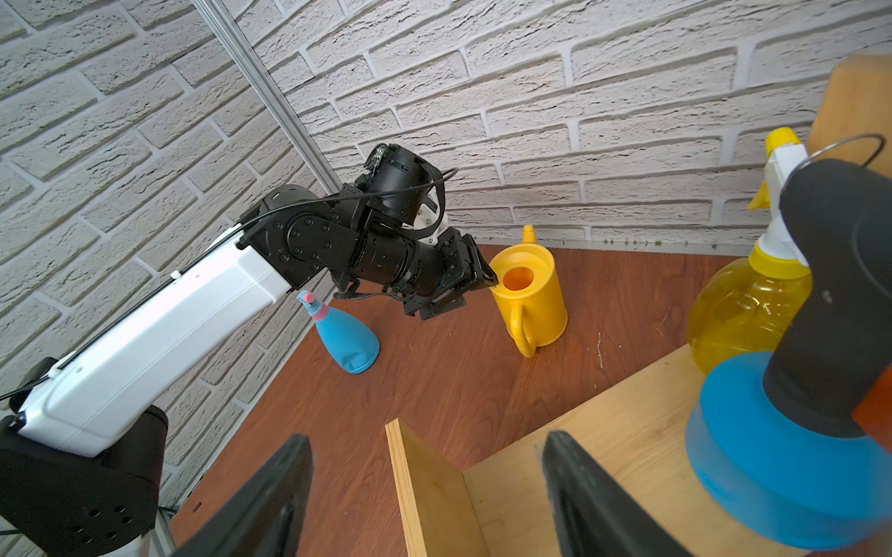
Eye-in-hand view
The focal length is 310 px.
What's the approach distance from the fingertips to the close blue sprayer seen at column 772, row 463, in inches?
About 2.1 in

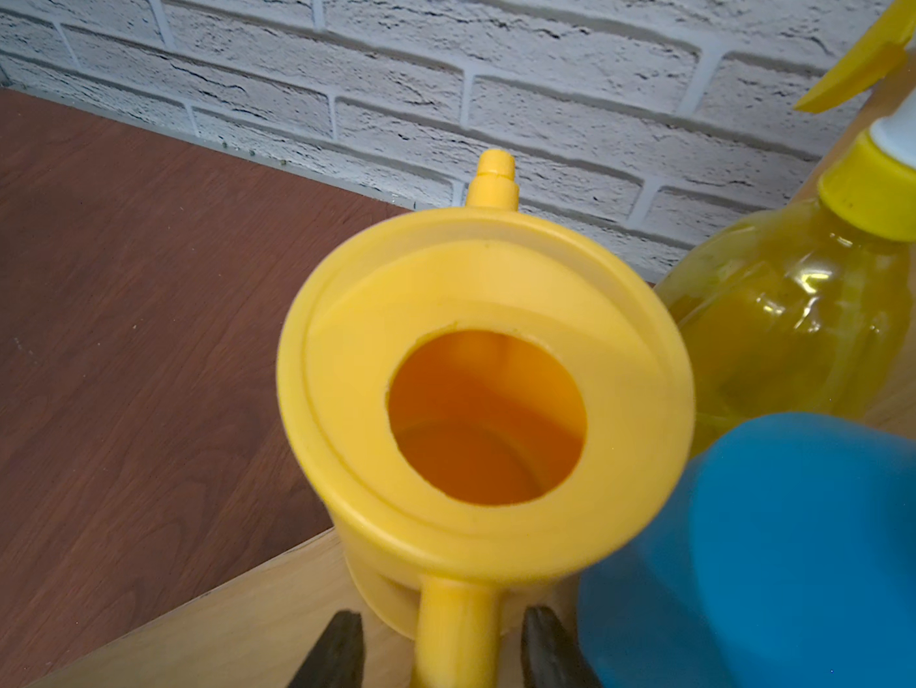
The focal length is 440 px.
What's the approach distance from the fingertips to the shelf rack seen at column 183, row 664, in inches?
About 1.7 in

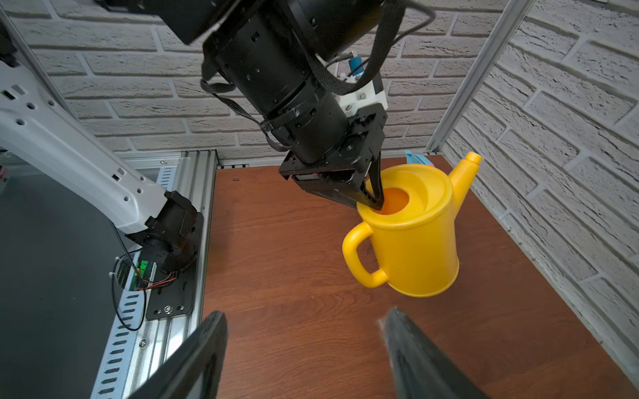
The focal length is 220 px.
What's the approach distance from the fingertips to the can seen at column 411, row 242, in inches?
About 4.3 in

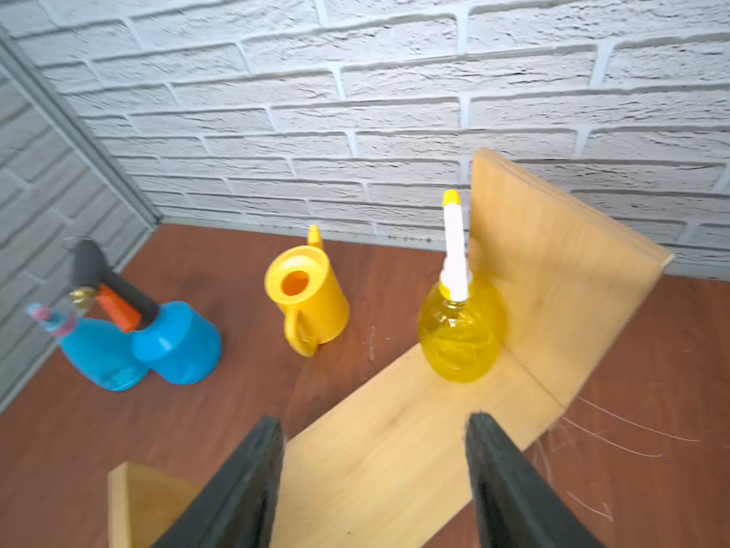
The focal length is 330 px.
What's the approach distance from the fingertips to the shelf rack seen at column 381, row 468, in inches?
About 6.2 in

